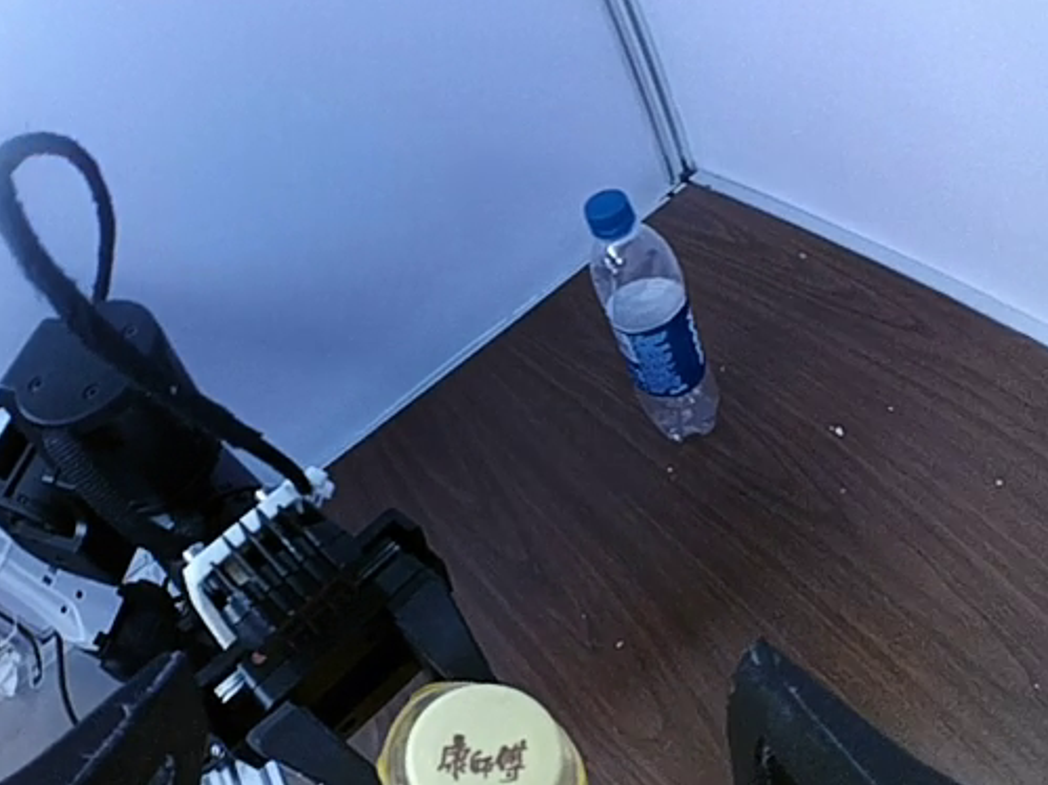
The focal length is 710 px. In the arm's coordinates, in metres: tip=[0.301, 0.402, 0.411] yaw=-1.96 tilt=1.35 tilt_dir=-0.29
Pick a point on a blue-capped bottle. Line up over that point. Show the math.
Blue-capped bottle: pixel (635, 265)
Spot straight below the gripper: (539, 752)
Offset right in the picture ≈ 0.040 m
Offset up in the picture ≈ 0.342 m
Picture right, in the arm's axes = (cos(yaw), sin(yaw)) = (cos(-1.96), sin(-1.96)) = (-0.379, -0.925)
Picture up, in the arm's axes = (-sin(yaw), cos(yaw)) = (0.925, -0.379)
Move = offset right × picture right + offset up × picture up = 0.040 × (-0.379, -0.925) + 0.342 × (0.925, -0.379) = (0.301, -0.167) m
New position = tip + move = (0.301, 0.402) + (0.301, -0.167) = (0.602, 0.235) m
Distance to move = √(0.301² + (-0.167)²) = 0.344 m
Lined up before the move (within 0.02 m)? 0.344 ≥ 0.02, so no
